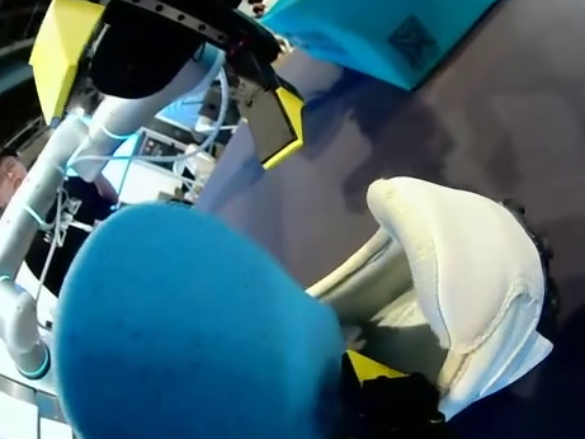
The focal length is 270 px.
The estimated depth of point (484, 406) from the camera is 9 centimetres.
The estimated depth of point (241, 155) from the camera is 64 centimetres.
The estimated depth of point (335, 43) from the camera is 26 centimetres.
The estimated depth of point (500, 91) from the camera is 15 centimetres.
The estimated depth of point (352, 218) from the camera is 24 centimetres.
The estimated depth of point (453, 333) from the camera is 6 centimetres.
